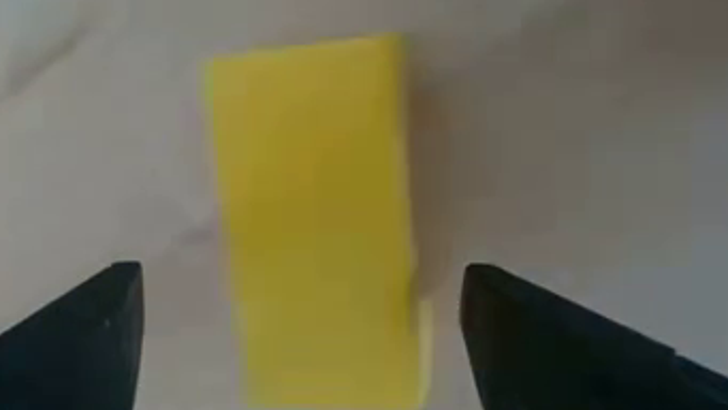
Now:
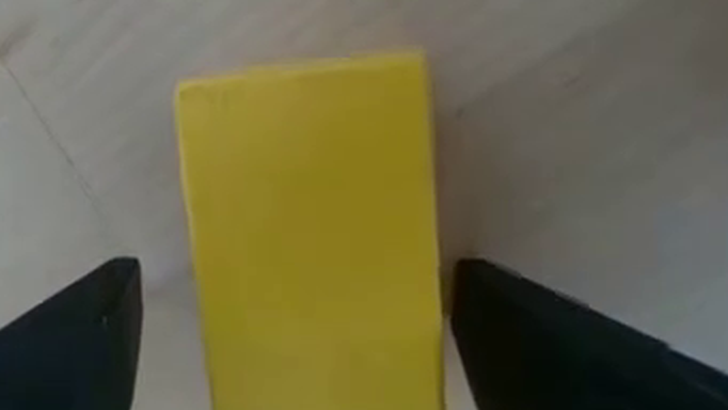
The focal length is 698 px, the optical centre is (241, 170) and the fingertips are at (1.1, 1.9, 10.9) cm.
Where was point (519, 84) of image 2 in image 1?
[482, 60]
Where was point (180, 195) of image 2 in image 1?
[208, 160]
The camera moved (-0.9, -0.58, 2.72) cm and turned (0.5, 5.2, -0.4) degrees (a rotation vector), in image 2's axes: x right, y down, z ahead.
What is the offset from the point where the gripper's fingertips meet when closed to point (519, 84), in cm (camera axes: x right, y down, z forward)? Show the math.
Same point in image 1: (482, 60)
Lens distortion: small
Without the rotation = (482, 60) rotated by (-0.5, -5.2, 0.4) degrees = (414, 70)
Disparity in x = 414 - 519 = -105 px
Pixels from centre = 414 - 241 = 173 px
Depth = (focal length * move right - pixels from centre * move ahead) / disparity = (698 * (-0.9) - 173 * 2.72) / (-105) = (-628.2 - 470.56) / (-105) = -1098.76 / (-105) = 10.5 cm
Right of the camera = (x - centre x) * depth / focal length = (519 - 241) * 10.5 / 698 = 4.2 cm
Down from the camera = (y - centre y) * depth / focal length = (84 - 170) * 10.5 / 698 = -1.3 cm
From the fingertips = (right, down, depth) - fingertips = (4.2, -1.3, 10.5) - (1.1, 1.9, 10.9) = (3.1, -3.2, -0.4) cm
If I closed now, would that point be between the fingertips? no
